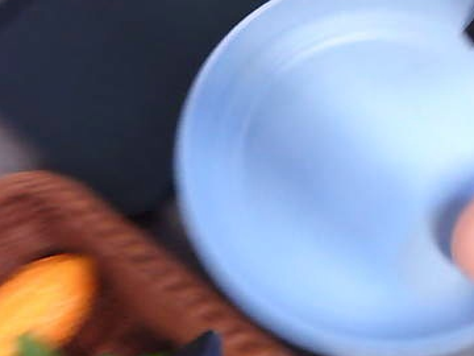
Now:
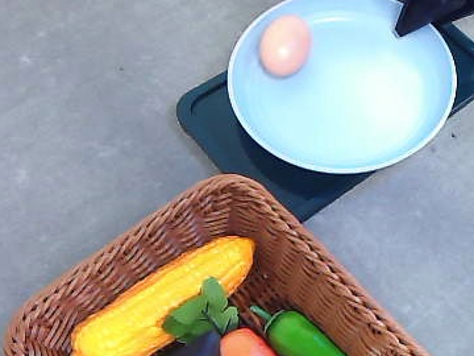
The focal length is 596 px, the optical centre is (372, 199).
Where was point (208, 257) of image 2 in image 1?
[17, 302]
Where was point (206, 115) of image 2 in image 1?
[9, 61]
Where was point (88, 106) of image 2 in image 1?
out of view
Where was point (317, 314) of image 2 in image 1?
hidden
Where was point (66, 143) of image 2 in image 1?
out of view
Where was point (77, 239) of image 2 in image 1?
out of view
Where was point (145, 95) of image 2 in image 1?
out of view
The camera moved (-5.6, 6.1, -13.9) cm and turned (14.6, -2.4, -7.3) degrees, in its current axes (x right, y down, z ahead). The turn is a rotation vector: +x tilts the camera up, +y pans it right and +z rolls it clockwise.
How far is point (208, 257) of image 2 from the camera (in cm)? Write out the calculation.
Match in image 1: (17, 302)
Lens distortion: small
With the camera's turn undone = (17, 302) rotated by (-14.6, 2.4, 7.3) degrees = (6, 416)
Disparity in x = 6 - 208 = -202 px
Pixels from centre = 6 - 372 = -366 px
Depth = (focal length * move right - pixels from centre * move ahead) / disparity = (596 * (-5.6) - (-366) * (-13.9)) / (-202) = (-3337.6 - 5087.4) / (-202) = -8425 / (-202) = 41.7 cm
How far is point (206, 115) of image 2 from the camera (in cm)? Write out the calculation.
Match in image 1: (9, 61)
Lens distortion: small
With the camera's turn undone = (9, 61) rotated by (-14.6, 2.4, 7.3) degrees = (64, 176)
Disparity in x = 64 - 206 = -142 px
Pixels from centre = 64 - 372 = -308 px
Depth = (focal length * move right - pixels from centre * move ahead) / disparity = (596 * (-5.6) - (-308) * (-13.9)) / (-142) = (-3337.6 - 4281.2) / (-142) = -7618.8 / (-142) = 53.7 cm
